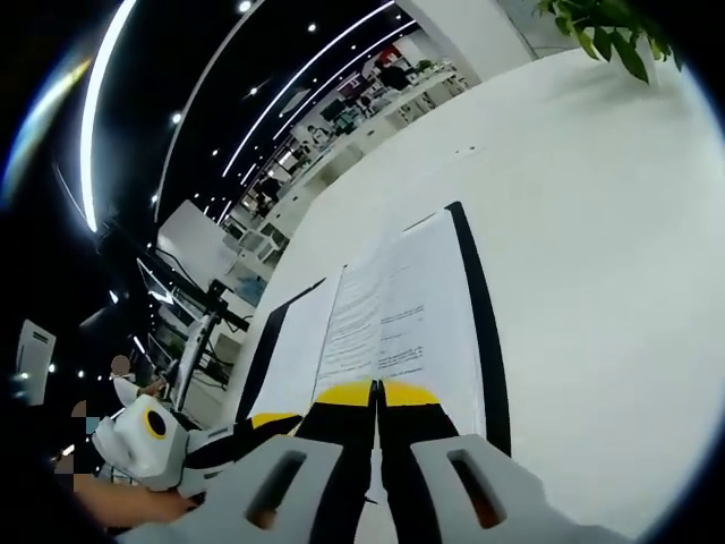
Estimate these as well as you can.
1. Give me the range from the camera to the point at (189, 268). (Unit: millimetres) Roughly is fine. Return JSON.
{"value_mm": 3360}
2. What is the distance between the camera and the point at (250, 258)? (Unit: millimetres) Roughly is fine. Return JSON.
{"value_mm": 3192}
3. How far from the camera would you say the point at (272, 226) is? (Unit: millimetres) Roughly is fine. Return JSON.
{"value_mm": 2978}
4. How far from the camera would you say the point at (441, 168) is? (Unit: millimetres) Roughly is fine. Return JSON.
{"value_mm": 387}
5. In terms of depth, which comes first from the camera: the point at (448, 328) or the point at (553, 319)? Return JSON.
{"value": "point at (553, 319)"}
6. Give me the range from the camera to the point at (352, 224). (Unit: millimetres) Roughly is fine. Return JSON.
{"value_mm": 513}
